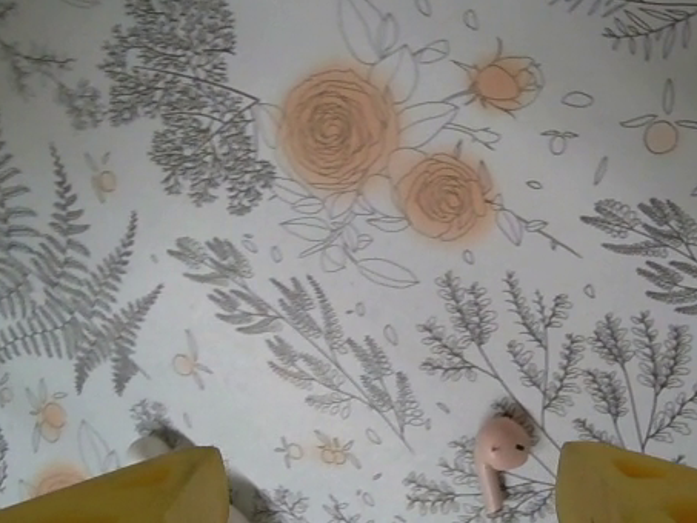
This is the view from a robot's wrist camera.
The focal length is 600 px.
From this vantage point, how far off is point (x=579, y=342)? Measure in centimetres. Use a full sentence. Point (x=579, y=342) appears at a camera distance of 18.1 cm.
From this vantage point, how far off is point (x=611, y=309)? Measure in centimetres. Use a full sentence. Point (x=611, y=309) appears at a camera distance of 17.6 cm.
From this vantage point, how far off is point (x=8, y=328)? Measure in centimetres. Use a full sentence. Point (x=8, y=328) appears at a camera distance of 25.2 cm.
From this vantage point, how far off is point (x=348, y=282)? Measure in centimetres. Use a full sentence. Point (x=348, y=282) appears at a camera distance of 20.2 cm.
